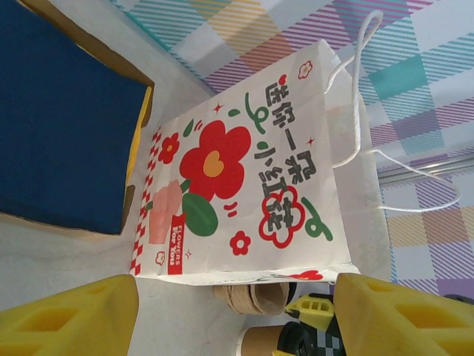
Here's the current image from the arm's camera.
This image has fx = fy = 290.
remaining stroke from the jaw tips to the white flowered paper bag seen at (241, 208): 154 mm.
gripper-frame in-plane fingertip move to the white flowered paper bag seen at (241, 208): 7 mm right, then 65 mm down.
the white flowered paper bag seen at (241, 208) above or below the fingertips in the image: Above.
